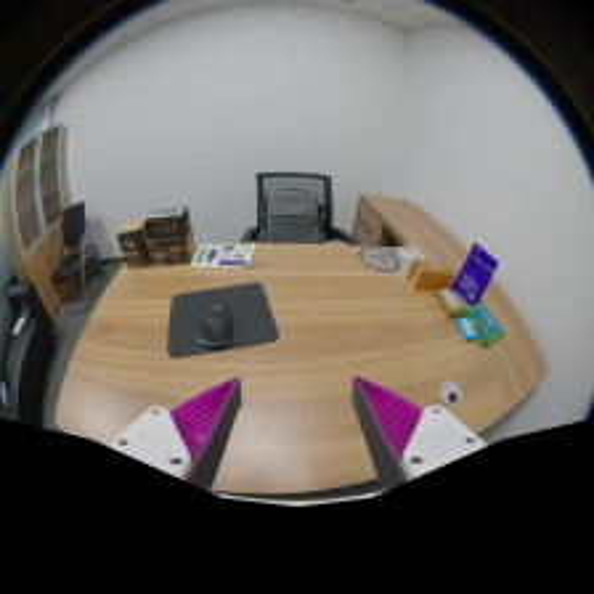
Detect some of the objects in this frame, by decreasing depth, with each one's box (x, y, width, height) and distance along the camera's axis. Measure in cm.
wooden cabinet: [353, 194, 50, 53], 133.3 cm
black chair: [241, 172, 117, 72], 111.0 cm
white printed paper: [191, 244, 64, 24], 73.5 cm
orange box: [408, 260, 48, 29], 64.3 cm
brown cardboard box: [146, 225, 48, 40], 63.8 cm
blue packet: [451, 244, 48, 61], 61.0 cm
brown cardboard box: [432, 289, 35, 29], 59.5 cm
brown cardboard box: [146, 207, 45, 32], 58.7 cm
brown cardboard box: [117, 220, 31, 48], 56.9 cm
black mouse pad: [167, 284, 111, 74], 54.6 cm
blue packet: [456, 318, 21, 24], 54.1 cm
green packet: [464, 305, 40, 40], 52.1 cm
black computer mouse: [196, 305, 37, 42], 46.3 cm

